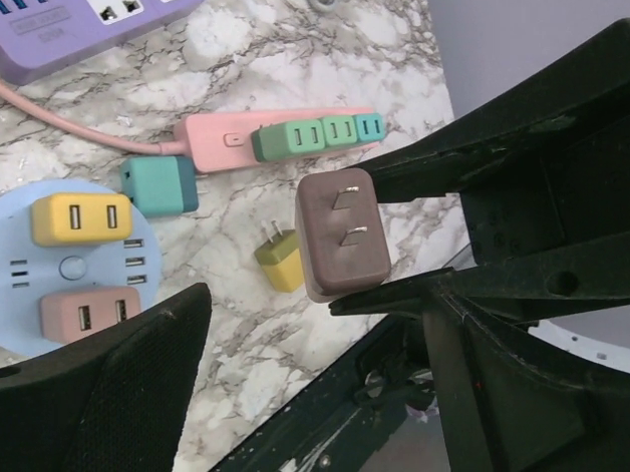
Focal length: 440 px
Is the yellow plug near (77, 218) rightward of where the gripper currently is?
Nope
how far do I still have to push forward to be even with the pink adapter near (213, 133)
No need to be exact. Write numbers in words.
One hundred ninety-four millimetres
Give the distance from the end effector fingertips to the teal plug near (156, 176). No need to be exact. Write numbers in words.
Two hundred three millimetres
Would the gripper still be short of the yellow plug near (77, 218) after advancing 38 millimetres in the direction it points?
Yep
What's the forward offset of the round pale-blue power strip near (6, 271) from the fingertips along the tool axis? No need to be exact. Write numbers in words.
Fifty-seven millimetres
